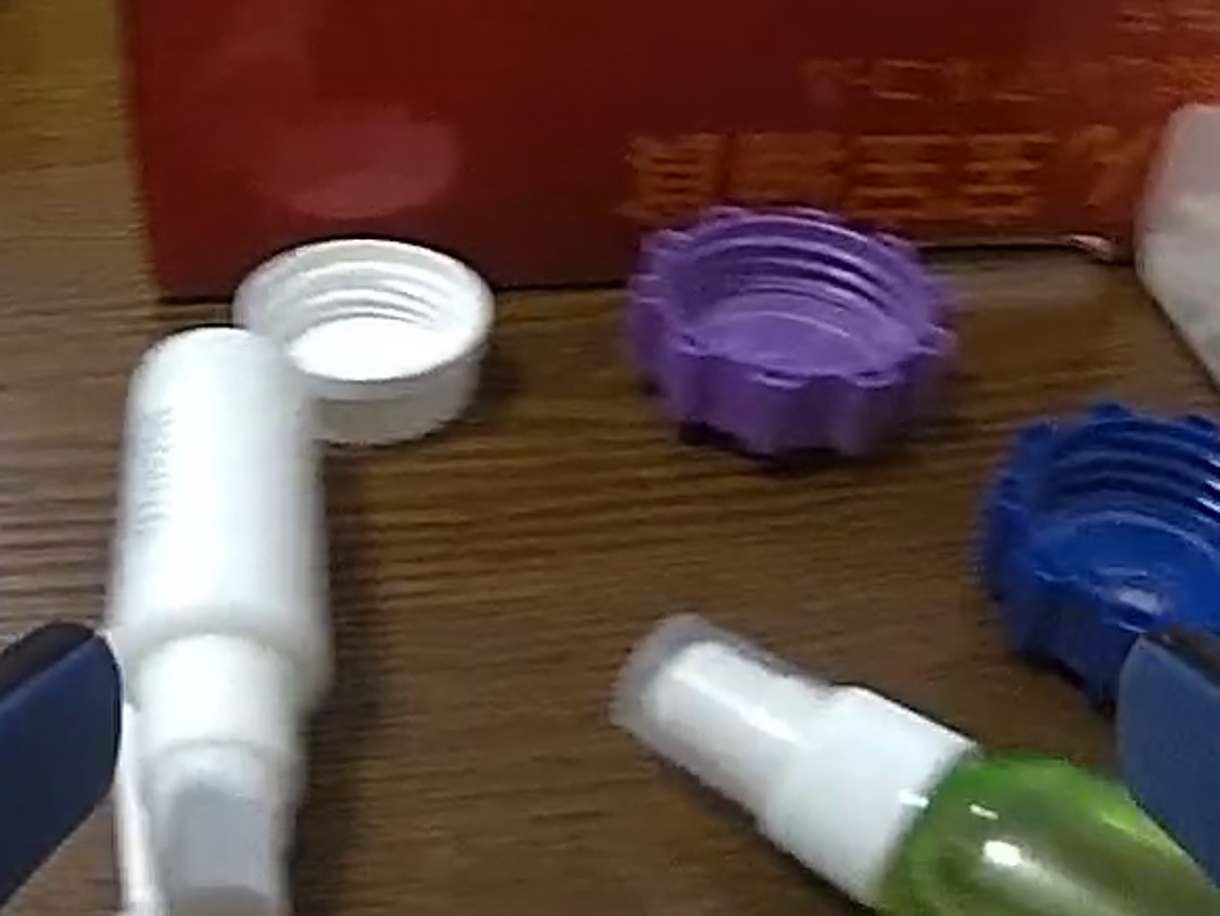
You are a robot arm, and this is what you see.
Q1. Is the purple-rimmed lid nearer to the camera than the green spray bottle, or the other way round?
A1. green spray bottle

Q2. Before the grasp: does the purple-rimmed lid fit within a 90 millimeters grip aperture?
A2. Yes

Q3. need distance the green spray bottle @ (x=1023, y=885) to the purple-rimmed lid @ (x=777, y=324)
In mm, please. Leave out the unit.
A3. 128

